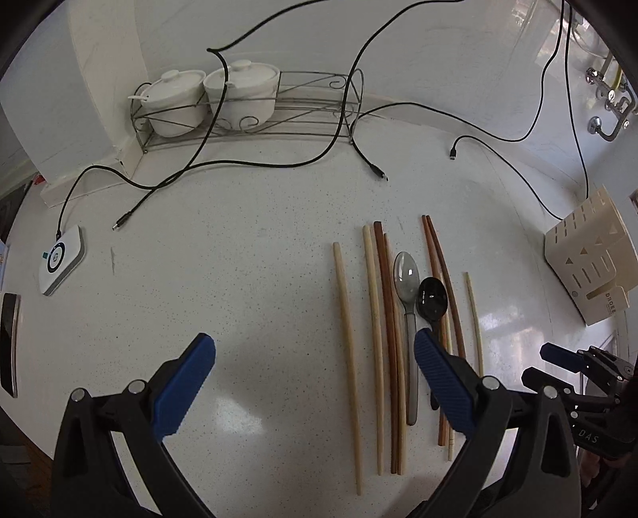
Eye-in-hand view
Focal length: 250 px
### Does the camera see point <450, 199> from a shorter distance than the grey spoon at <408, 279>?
no

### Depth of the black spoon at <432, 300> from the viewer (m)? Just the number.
0.21

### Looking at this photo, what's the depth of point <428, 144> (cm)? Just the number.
34

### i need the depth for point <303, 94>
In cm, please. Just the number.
32

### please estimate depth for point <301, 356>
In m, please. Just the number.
0.19

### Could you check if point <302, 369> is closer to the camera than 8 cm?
no

